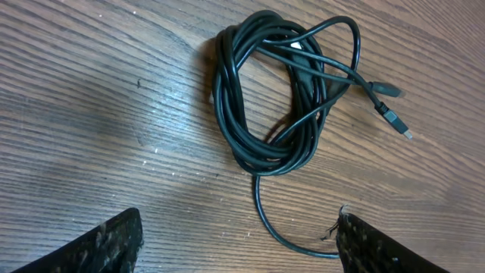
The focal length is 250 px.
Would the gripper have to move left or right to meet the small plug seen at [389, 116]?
Should be right.
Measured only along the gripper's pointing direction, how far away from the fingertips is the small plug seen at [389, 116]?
About 0.124 meters.
